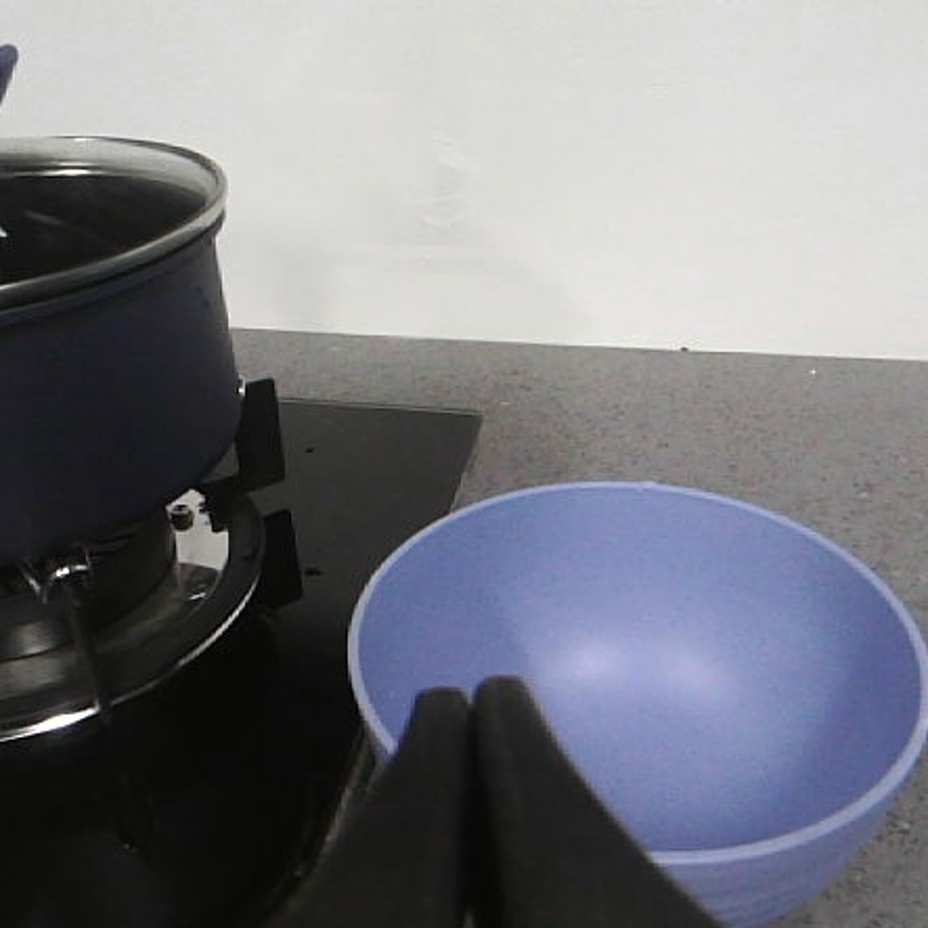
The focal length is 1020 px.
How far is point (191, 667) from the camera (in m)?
0.36
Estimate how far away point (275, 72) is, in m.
0.55
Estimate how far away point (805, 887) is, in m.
0.23
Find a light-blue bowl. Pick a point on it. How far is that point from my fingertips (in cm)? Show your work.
Where the fingertips would meet: at (481, 759), depth ≈ 11.7 cm
Light-blue bowl: at (730, 675), depth ≈ 33.4 cm
Forward = object depth − fingertip depth = 33.4 − 11.7 = 21.7 cm
Right of the fingertips ≈ 8.2 cm
Down from the fingertips ≈ 3.1 cm
Total distance = √(forward² + right² + down²) = √(21.7² + 8.2² + 3.1²) = 23.4 cm
